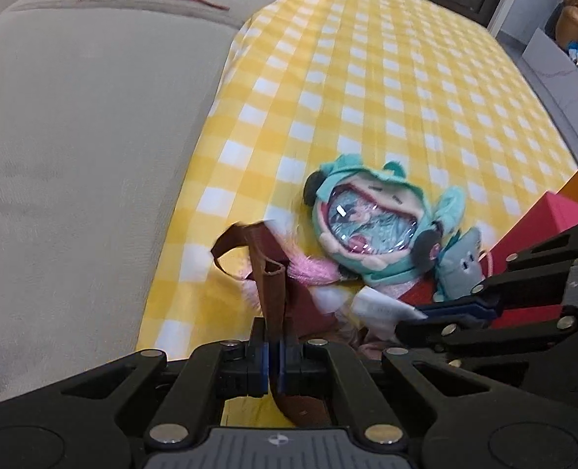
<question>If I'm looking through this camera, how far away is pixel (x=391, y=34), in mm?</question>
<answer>621 mm</answer>
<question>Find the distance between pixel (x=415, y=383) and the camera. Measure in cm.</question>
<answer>7.4 cm</answer>
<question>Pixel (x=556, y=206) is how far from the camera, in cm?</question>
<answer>22.5 cm</answer>
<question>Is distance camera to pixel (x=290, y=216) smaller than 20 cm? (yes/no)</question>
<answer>No</answer>
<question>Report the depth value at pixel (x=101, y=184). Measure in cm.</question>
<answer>30.3 cm</answer>
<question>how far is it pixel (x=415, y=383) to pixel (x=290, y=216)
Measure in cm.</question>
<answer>24.7 cm</answer>
